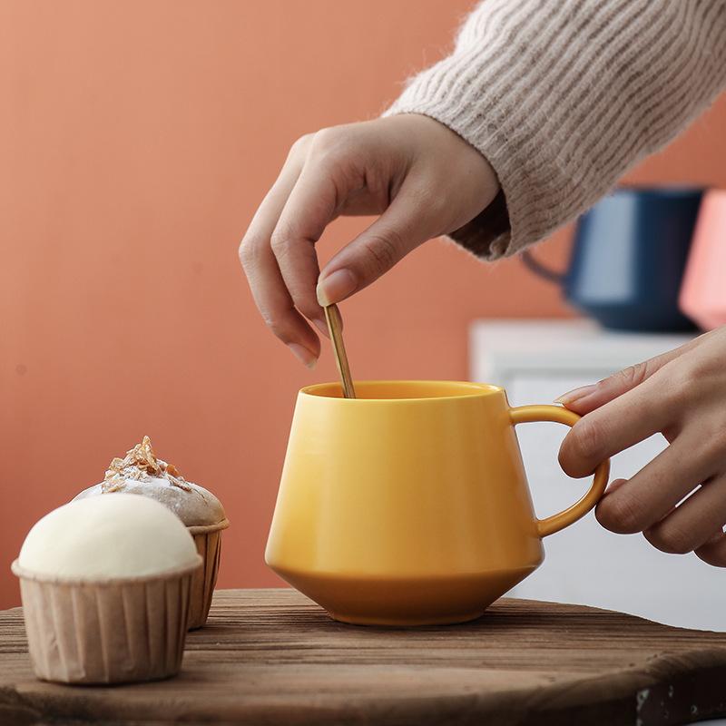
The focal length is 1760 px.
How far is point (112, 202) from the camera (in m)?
1.499
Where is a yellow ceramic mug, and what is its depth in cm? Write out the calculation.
Position in the image: (409, 501)
Opposite edges: (273, 520), (608, 468)
Size in the image = √((608 - 273)² + (520 - 468)²) = 339 px
Actual size ≈ 12.9 cm
Distance = focal length × actual size / size in the image = 1760 × 12.9 / 339 = 67.0 cm
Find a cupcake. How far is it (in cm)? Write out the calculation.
Position in the image: (181, 504)
Opposite edges: (130, 451), (215, 583)
Size in the image = √((215 - 130)² + (583 - 451)²) = 157 px
Actual size ≈ 6.1 cm
Distance = focal length × actual size / size in the image = 1760 × 6.1 / 157 = 68.4 cm
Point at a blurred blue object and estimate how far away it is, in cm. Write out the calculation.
Position in the image: (631, 259)
Opposite edges: (594, 318), (674, 187)
Size in the image = √((674 - 594)² + (318 - 187)²) = 153 px
Actual size ≈ 11.4 cm
Distance = focal length × actual size / size in the image = 1760 × 11.4 / 153 = 131.1 cm
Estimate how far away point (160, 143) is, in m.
1.496
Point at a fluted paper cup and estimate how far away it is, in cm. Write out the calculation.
Position in the image: (105, 625)
Opposite edges: (25, 627), (187, 625)
Size in the image = √((187 - 25)² + (627 - 625)²) = 162 px
Actual size ≈ 5.5 cm
Distance = focal length × actual size / size in the image = 1760 × 5.5 / 162 = 59.8 cm
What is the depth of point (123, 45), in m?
1.483
